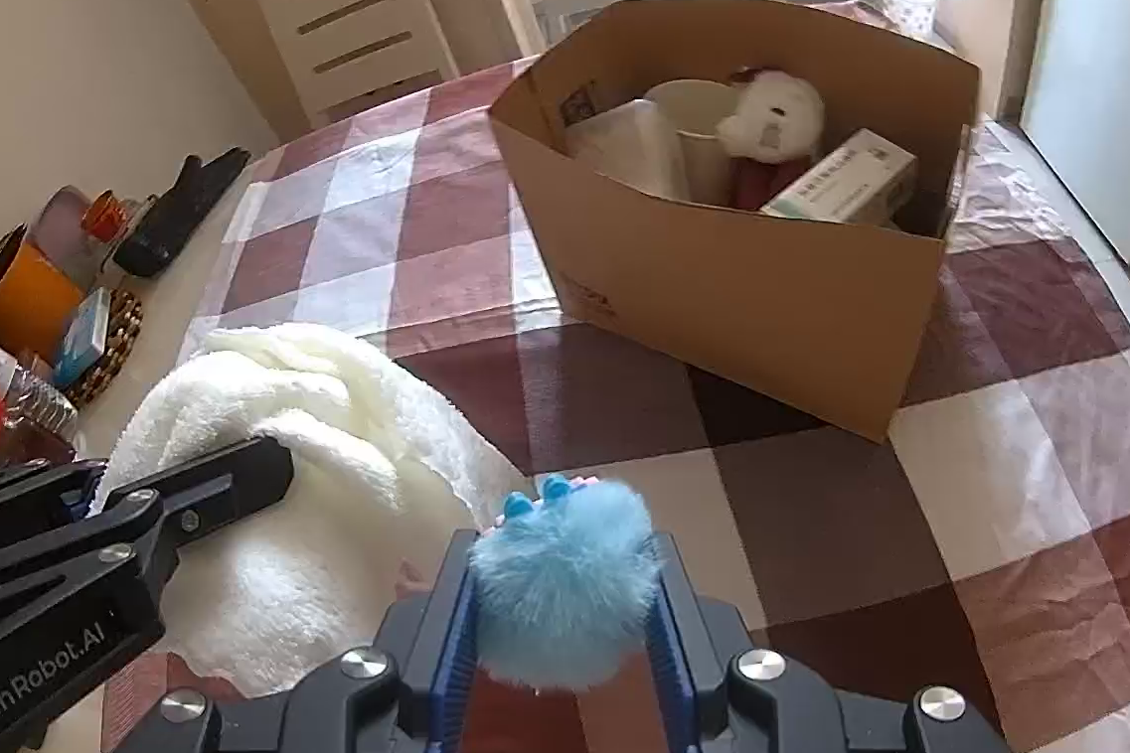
Operator: If air were blown at the white plush bear from the outside inward toward the photo's middle, which way would the white plush bear be pushed, left or right?
1) right
2) left
Robot: 2)
Operator: If the image centre were the origin and the x-axis pointed right, would the white plush bear's x value be positive or negative?
1) positive
2) negative
Robot: 1)
